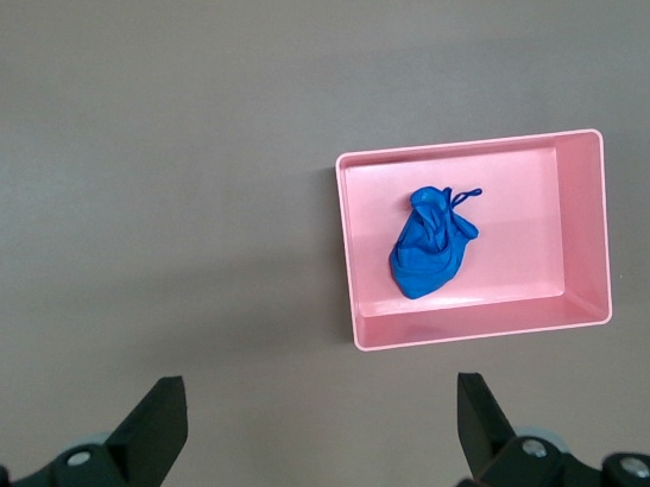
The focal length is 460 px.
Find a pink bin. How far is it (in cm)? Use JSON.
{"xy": [532, 273], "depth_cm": 64.9}
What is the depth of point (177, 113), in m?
0.620
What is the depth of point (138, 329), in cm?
64.5
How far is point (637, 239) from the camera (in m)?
0.646
